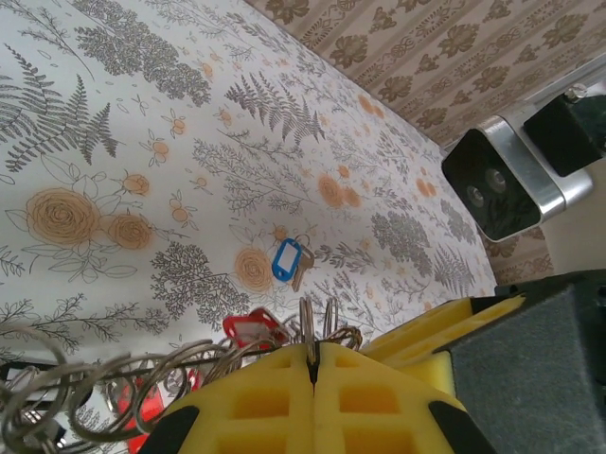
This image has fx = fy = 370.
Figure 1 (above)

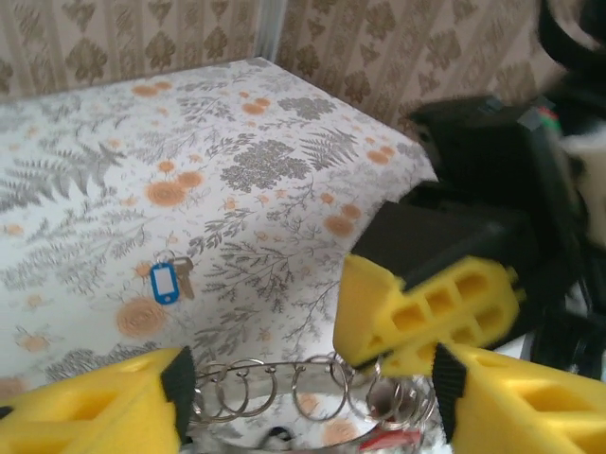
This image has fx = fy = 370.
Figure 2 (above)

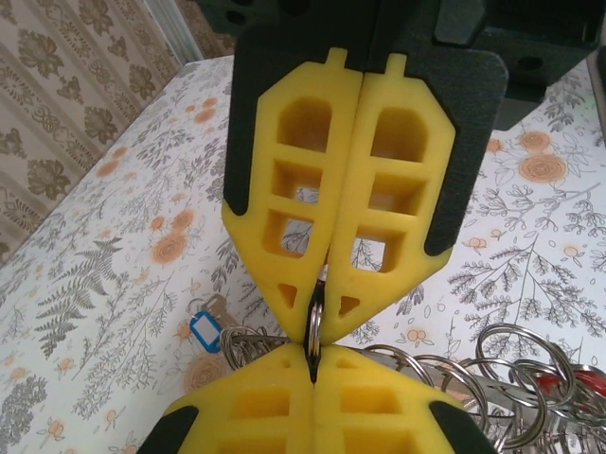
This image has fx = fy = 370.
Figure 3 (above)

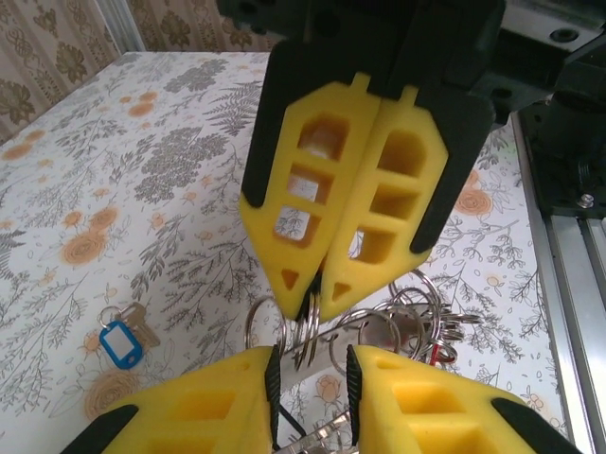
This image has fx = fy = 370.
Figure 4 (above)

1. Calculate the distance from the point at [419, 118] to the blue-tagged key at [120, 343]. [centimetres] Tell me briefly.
30.3cm
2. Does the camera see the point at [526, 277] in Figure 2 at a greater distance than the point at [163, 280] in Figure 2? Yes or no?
no
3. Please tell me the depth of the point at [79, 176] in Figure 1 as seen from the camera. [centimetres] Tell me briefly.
I'd say 24.8cm.
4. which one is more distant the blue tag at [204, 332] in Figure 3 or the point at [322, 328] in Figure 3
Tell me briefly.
The blue tag at [204, 332] in Figure 3 is farther.
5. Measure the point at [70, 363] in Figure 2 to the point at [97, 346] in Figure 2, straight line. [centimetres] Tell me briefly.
The distance is about 2.2cm.
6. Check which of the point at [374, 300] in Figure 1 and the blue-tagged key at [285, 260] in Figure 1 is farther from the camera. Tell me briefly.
The farther one is the point at [374, 300] in Figure 1.
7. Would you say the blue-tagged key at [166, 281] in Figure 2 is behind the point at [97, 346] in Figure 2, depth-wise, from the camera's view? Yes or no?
yes
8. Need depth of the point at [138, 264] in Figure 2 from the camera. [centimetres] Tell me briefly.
Maybe 36.4cm.
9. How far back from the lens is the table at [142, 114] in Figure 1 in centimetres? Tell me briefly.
That's 30.6cm.
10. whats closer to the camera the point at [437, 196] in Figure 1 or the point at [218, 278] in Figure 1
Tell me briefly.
The point at [218, 278] in Figure 1 is nearer the lens.
